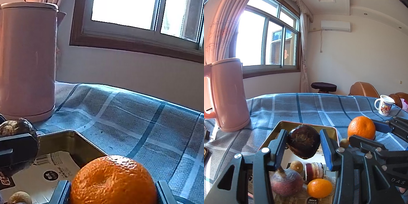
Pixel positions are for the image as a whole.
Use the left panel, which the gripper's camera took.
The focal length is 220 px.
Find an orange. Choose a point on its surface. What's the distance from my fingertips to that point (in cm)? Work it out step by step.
Where the fingertips would meet: pixel (112, 189), depth ~ 12.9 cm
Orange: pixel (114, 196), depth ~ 9.7 cm
Forward = object depth - fingertip depth = 9.7 - 12.9 = -3.2 cm
Right of the fingertips ~ 0.0 cm
Down from the fingertips ~ -0.6 cm
Total distance = sqrt(forward**2 + right**2 + down**2) = sqrt((-3.2)**2 + 0.0**2 + (-0.6)**2) = 3.3 cm
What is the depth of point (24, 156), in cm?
13.9
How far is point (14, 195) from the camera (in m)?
0.200
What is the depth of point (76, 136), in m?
0.299
